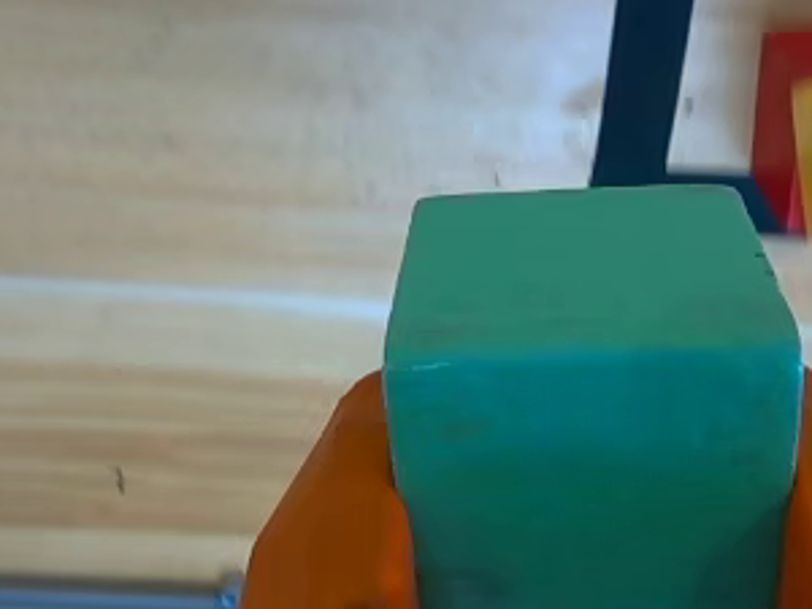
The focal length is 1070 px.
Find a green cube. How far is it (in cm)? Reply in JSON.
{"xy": [599, 369], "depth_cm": 10.2}
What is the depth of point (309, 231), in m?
0.30
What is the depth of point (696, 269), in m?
0.11
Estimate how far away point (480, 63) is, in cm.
27.6
